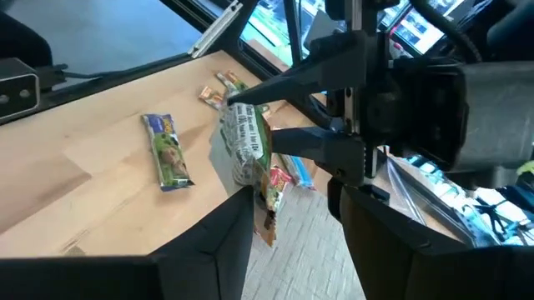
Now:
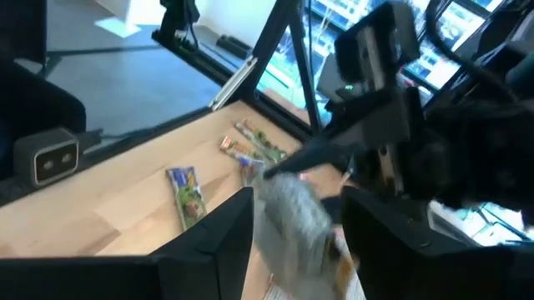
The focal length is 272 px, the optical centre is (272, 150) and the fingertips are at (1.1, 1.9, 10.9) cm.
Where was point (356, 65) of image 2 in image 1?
[342, 3]
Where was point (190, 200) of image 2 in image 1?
[166, 147]
